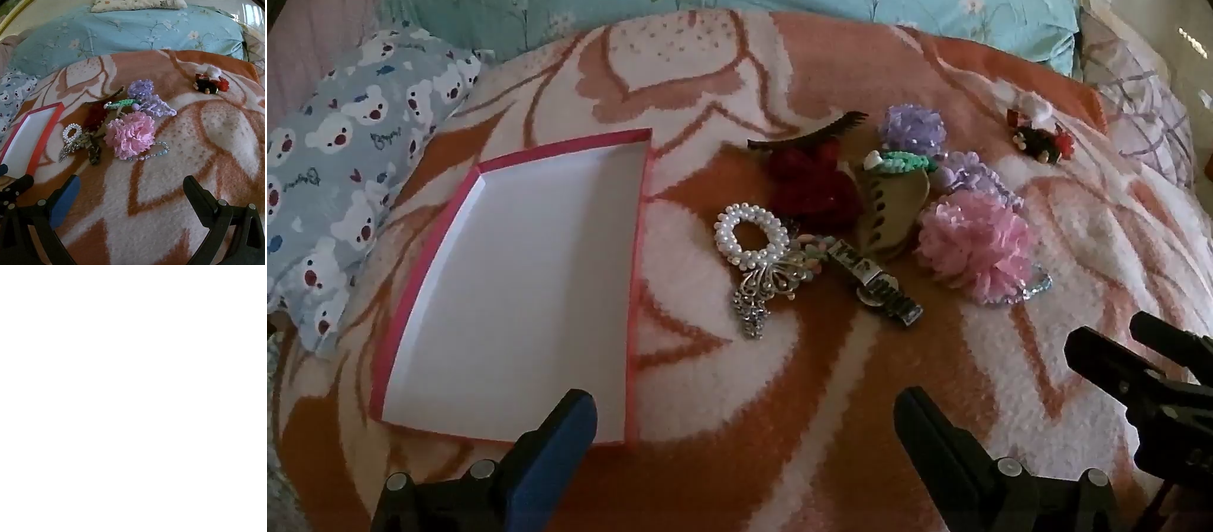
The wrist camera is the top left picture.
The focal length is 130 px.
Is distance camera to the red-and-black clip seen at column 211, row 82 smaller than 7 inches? no
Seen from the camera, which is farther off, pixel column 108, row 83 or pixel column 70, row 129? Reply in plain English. The more distant is pixel column 108, row 83.
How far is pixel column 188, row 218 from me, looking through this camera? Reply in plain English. Pixel column 188, row 218 sits about 4.6 inches away.
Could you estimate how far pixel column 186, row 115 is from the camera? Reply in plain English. Maybe 9.9 inches.
